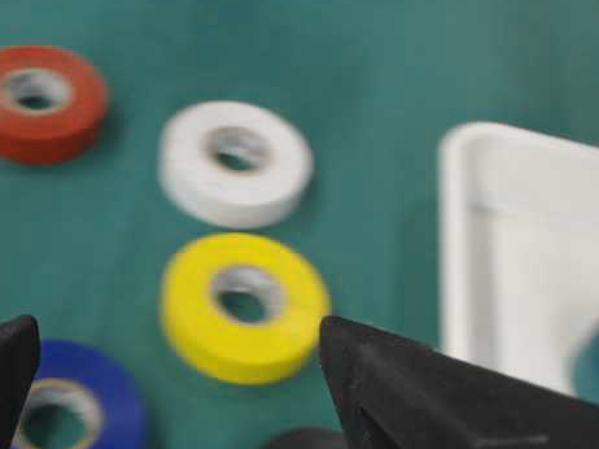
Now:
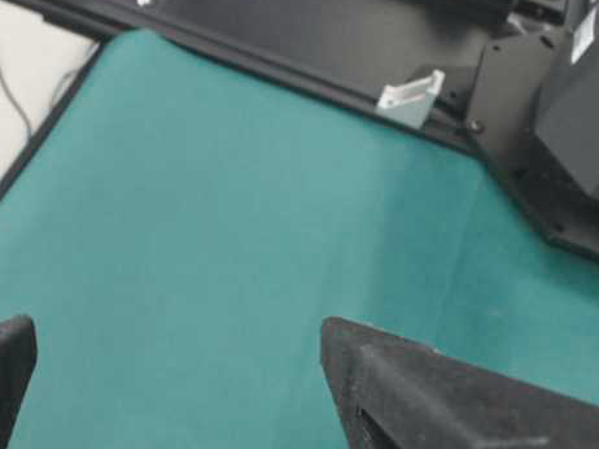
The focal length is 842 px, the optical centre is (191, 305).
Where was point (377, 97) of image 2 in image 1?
out of view
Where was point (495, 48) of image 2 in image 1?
out of view
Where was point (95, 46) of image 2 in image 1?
out of view
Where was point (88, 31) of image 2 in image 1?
out of view
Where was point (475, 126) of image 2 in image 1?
out of view
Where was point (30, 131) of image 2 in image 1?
out of view
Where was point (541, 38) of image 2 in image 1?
out of view
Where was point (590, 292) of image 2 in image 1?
out of view
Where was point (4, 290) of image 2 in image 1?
out of view
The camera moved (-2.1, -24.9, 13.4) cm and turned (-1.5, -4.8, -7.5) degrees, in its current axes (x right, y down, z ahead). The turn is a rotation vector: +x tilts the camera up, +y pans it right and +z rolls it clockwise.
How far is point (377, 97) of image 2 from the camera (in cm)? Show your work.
Match in image 1: out of view, so can't triangulate
Depth by eye ≈ 46.5 cm
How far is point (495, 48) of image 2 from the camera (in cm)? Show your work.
Match in image 1: out of view, so can't triangulate
Depth by eye ≈ 49.0 cm
